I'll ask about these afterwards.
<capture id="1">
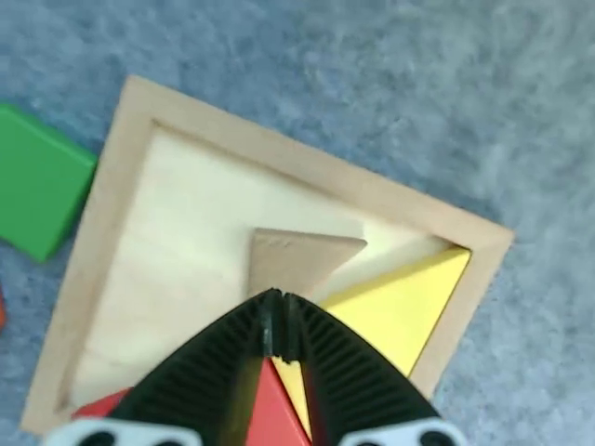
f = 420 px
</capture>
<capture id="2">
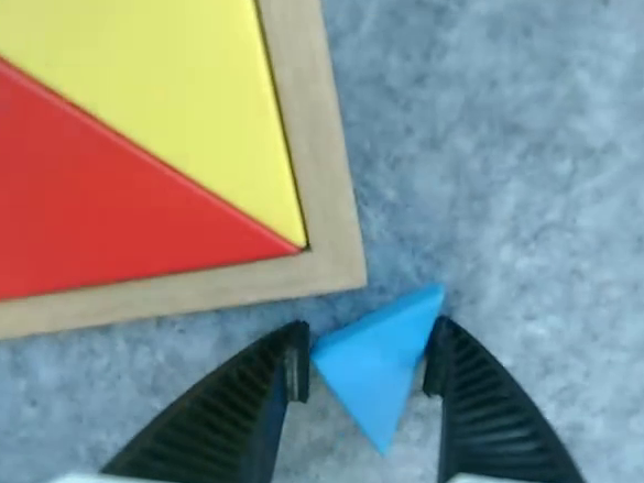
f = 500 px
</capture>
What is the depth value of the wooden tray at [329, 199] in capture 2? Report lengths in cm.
Its depth is about 10 centimetres.
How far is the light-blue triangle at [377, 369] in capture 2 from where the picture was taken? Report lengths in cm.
Somewhere near 11 centimetres.
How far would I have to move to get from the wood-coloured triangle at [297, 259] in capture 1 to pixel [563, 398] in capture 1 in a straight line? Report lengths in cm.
Straight line: 11 centimetres.
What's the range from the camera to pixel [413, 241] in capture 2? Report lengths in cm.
Maybe 11 centimetres.
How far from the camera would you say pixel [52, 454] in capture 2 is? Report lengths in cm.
Estimated at 14 centimetres.
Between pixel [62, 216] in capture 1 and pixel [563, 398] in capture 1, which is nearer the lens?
Pixel [62, 216] in capture 1, by the look of it.
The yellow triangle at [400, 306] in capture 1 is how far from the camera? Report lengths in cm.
13 centimetres, roughly.
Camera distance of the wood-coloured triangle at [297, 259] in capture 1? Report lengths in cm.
It's about 13 centimetres away.
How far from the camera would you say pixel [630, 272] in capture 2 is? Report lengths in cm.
Approximately 11 centimetres.
